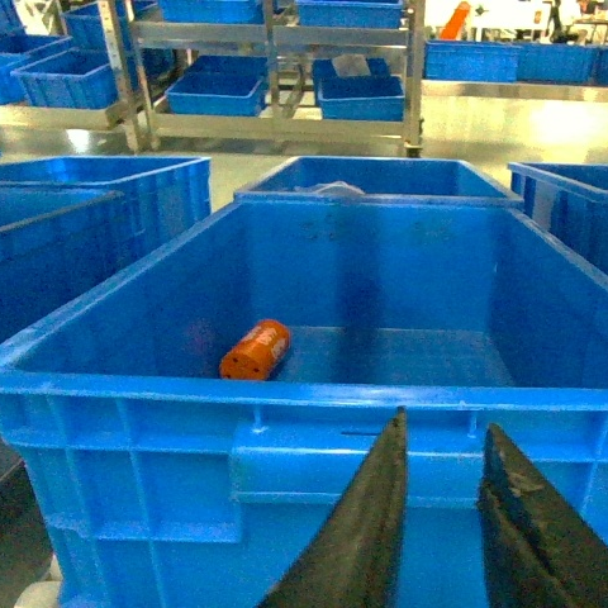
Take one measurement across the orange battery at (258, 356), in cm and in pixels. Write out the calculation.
Real size ≈ 4.2 cm
Edges: (241, 339), (272, 370)
Size in the image = sqrt((272 - 241)^2 + (370 - 339)^2) = 44 px
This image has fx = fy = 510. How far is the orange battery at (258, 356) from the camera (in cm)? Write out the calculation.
Depth = focal length * real size / size in the image = 510 * 4.2 / 44 = 48.7 cm
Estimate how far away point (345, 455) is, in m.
0.192
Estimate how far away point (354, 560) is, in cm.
6.4
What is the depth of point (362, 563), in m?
0.065
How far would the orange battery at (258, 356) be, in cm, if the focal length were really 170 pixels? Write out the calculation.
Depth = focal length * real size / size in the image = 170 * 4.2 / 44 = 16.2 cm
